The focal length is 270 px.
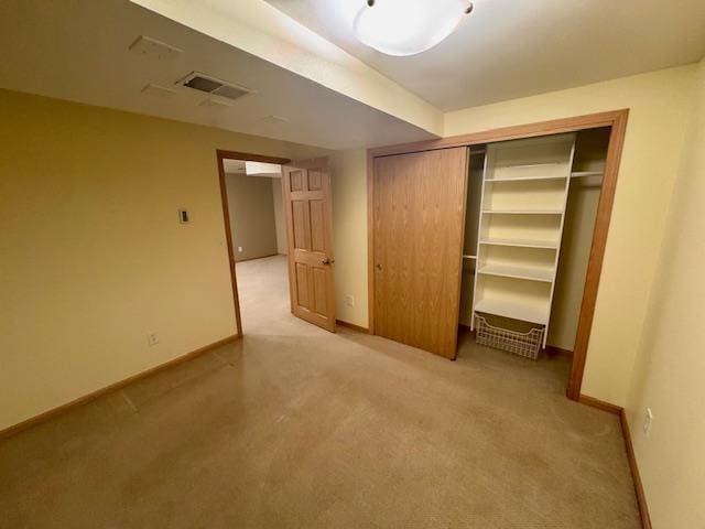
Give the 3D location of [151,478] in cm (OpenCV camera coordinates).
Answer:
(-110, 118, 150)

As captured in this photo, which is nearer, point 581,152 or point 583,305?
point 583,305

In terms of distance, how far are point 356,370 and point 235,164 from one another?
483cm

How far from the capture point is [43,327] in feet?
6.14

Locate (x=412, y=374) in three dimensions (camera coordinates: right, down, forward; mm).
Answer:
(525, 959, 2396)

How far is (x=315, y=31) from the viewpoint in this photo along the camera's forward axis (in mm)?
1178

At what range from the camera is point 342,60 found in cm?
133

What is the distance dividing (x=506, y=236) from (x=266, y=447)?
104 inches

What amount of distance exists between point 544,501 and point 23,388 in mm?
3218

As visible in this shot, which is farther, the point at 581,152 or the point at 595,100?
the point at 581,152

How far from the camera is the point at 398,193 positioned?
261 centimetres

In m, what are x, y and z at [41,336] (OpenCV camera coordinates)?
(-2.13, 0.49, 1.87)

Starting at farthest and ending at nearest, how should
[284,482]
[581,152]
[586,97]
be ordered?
1. [581,152]
2. [586,97]
3. [284,482]

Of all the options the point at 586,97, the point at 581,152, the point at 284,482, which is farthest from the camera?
the point at 581,152

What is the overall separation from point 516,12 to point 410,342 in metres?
2.54

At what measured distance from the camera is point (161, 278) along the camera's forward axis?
94.7 inches

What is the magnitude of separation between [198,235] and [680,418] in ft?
10.8

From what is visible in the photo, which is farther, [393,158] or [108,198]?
[393,158]

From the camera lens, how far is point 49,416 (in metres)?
1.94

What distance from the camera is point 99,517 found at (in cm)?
133

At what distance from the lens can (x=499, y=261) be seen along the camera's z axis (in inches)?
109

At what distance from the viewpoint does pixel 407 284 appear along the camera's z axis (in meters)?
2.75

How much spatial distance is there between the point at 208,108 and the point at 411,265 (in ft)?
6.56
